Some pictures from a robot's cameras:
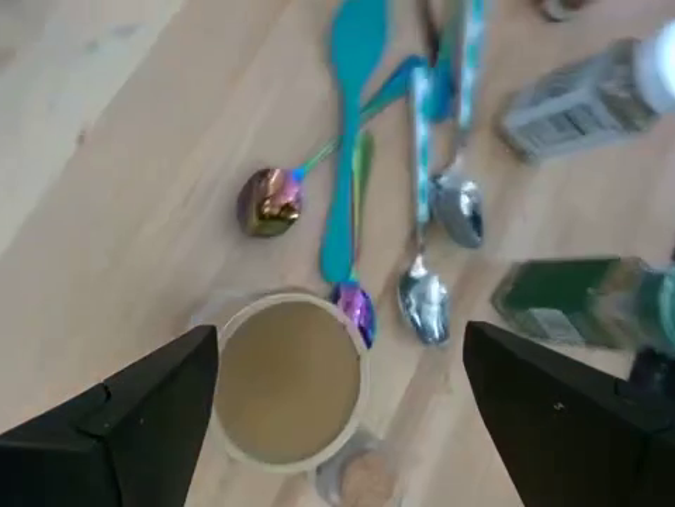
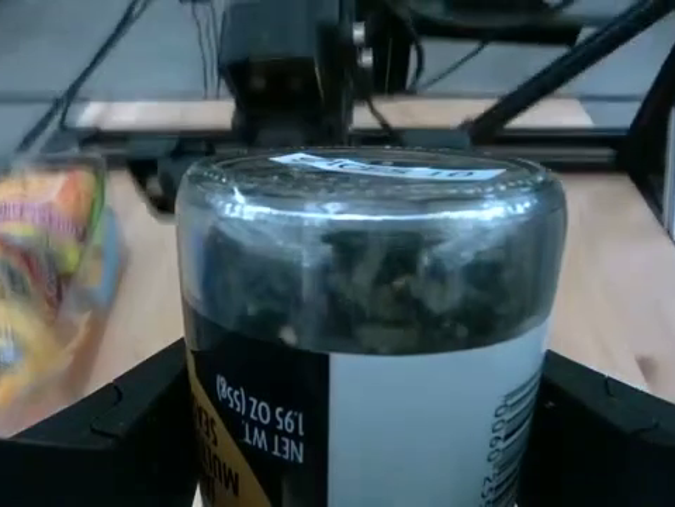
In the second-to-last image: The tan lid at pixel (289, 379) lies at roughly 141 mm from the camera.
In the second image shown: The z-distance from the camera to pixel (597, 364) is 396 mm.
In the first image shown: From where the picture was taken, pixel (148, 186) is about 232 mm away.
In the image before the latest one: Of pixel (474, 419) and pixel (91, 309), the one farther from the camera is pixel (474, 419).
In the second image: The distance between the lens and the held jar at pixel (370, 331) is 58 mm.
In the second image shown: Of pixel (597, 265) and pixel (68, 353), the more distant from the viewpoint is pixel (597, 265).
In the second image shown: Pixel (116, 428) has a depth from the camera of 58 mm.
